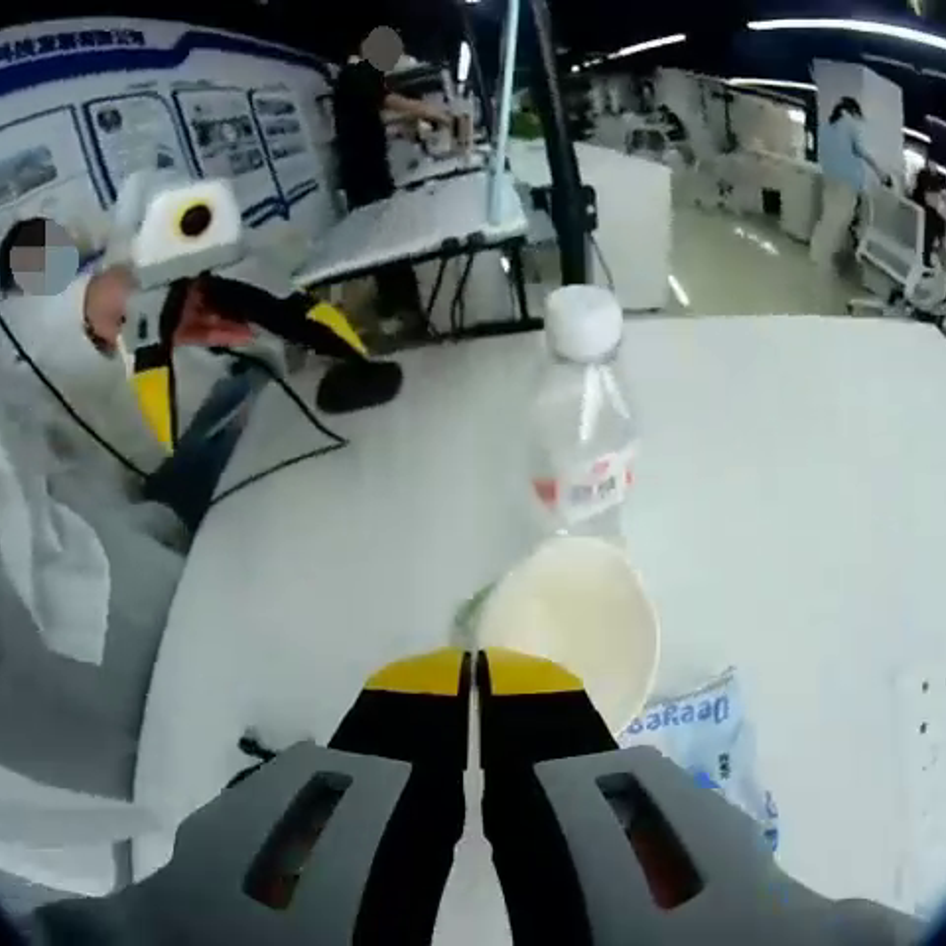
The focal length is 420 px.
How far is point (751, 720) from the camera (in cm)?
16.7
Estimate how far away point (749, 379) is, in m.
0.359
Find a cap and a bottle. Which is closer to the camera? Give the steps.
Cap: pixel (584, 314), depth ≈ 15.1 cm
Bottle: pixel (584, 432), depth ≈ 18.0 cm
Comparison: 15.1 < 18.0
Closer to the camera: cap
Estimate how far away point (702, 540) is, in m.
0.258
